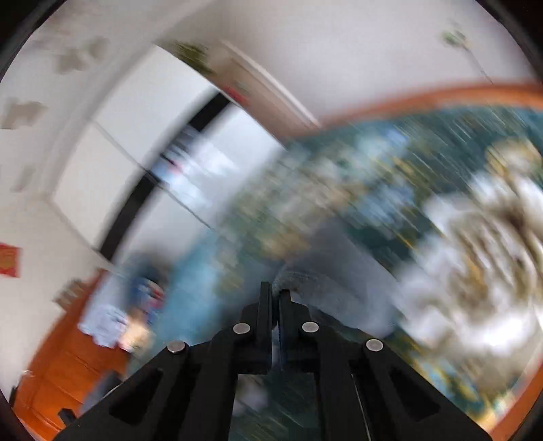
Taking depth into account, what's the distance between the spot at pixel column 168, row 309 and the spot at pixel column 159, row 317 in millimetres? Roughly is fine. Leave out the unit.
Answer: 122
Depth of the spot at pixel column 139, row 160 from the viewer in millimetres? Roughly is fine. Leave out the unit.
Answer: 1554
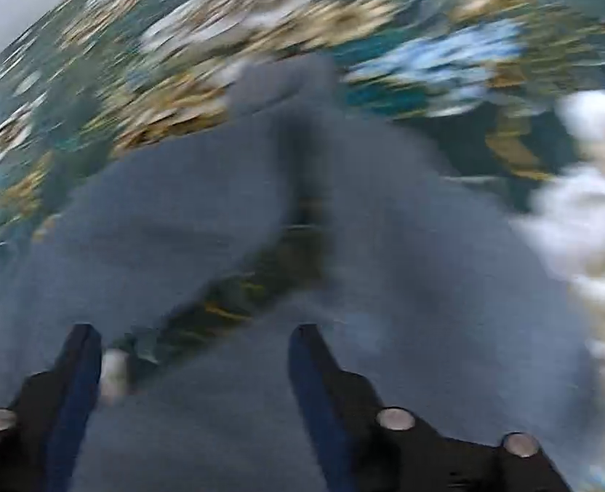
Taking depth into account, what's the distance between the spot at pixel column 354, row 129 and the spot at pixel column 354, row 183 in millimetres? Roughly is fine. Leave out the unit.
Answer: 46
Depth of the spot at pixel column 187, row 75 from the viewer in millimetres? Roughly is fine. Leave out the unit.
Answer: 422
